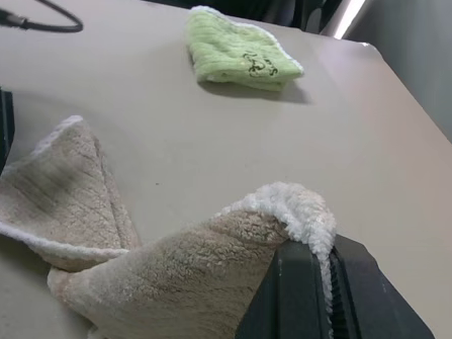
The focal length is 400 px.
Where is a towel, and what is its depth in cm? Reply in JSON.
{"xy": [240, 53], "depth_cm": 57.8}
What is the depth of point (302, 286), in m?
0.071
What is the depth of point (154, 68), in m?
0.546
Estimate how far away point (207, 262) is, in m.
0.118
